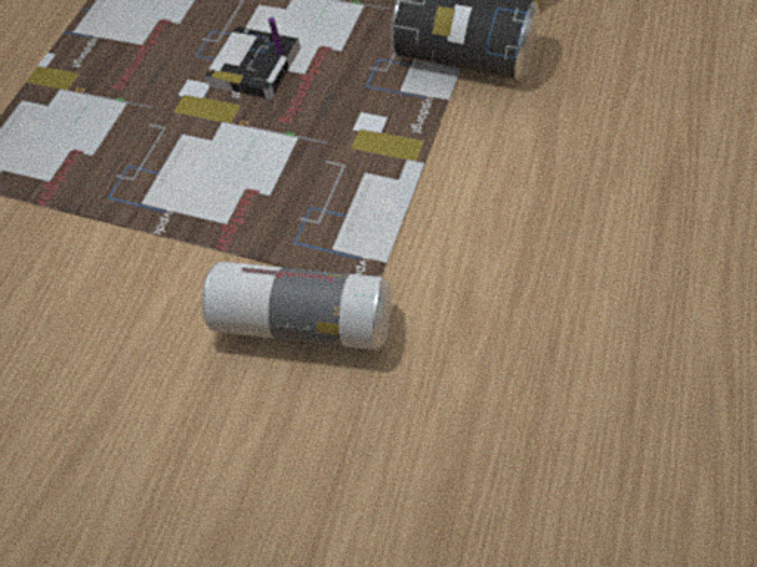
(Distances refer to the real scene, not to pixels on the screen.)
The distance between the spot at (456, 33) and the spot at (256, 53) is 0.20 m.
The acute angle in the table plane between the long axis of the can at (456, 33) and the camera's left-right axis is 21°.
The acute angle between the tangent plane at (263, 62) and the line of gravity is 90°.
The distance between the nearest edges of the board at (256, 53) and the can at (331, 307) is 0.20 m.
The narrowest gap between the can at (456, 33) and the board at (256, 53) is 0.10 m.
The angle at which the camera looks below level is 60°.
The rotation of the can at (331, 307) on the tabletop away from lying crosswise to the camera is 9°.
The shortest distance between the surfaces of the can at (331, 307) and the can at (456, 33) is 0.23 m.
